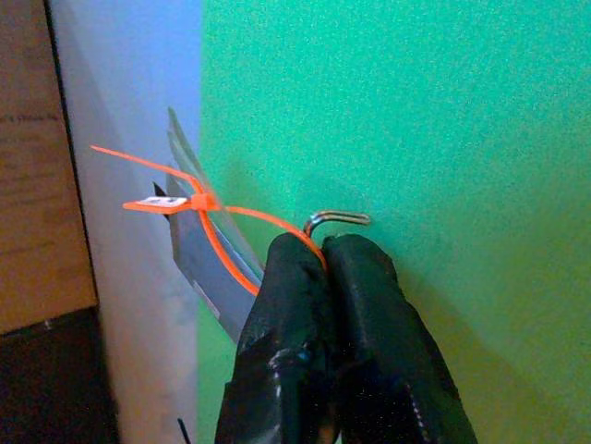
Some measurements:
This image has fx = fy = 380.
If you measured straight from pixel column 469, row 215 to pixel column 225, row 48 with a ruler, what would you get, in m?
0.108 m.
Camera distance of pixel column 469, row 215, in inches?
3.2 in.
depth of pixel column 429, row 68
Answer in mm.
80 mm.
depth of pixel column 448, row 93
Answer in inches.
3.1 in.
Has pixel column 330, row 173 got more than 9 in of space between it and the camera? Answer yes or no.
No.
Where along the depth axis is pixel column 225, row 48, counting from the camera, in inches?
5.5 in.
